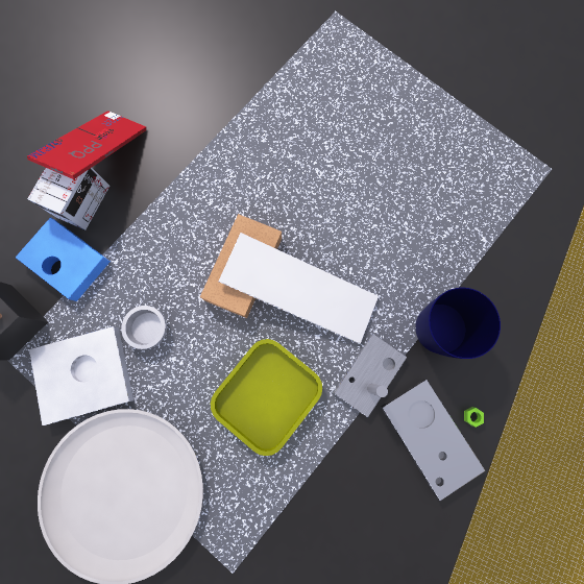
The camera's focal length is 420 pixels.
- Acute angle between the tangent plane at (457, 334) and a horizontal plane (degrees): 0
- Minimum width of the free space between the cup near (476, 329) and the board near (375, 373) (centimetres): 2.4
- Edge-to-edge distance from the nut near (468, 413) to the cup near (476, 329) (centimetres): 6.6
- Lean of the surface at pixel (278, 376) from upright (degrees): 90
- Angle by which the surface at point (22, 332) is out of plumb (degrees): 0
